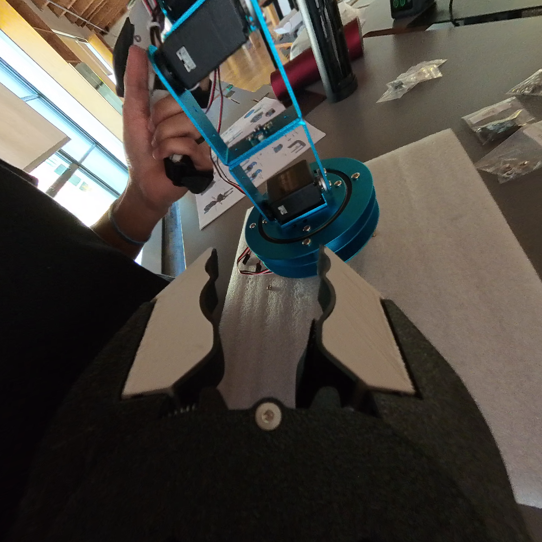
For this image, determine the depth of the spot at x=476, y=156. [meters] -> Depth: 0.224 meters.
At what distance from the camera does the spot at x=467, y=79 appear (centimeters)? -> Maybe 28.2 centimeters.
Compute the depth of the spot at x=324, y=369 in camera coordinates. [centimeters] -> Estimated at 7.2 centimeters.
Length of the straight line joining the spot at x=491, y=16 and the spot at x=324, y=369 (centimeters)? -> I get 56.4 centimeters.
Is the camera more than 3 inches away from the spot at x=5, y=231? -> Yes
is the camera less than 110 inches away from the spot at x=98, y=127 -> No
